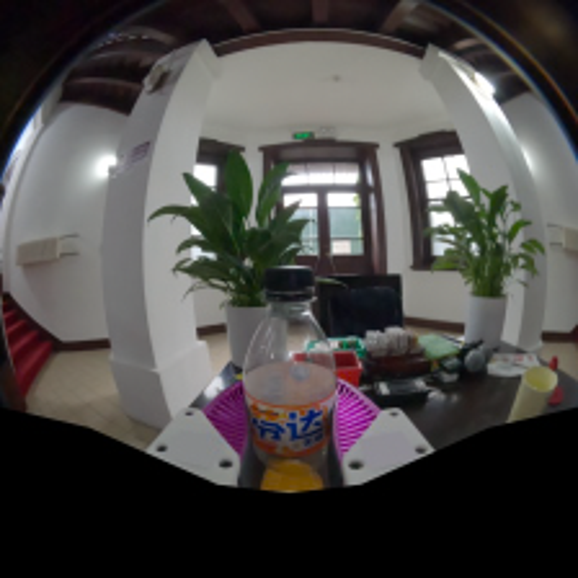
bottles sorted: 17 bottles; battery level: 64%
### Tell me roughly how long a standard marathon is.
About 42.2 kilometres

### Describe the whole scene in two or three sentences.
A clear plastic bottle with a black cap and an orange label stands close to the camera, between the white parts of a gripper. Behind it is a dark table with assorted small items, and two leafy green plants in white pots. White pillars frame the view, with dark-framed windows and a door at the back and red stairs on the left.

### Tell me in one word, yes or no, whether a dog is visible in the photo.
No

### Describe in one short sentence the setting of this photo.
It is an indoor hall with white walls, dark wooden trim and a tiled floor.

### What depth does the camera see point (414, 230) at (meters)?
3.05 m

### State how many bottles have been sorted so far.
17 bottles

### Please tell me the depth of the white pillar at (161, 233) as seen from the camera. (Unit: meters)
1.07 m

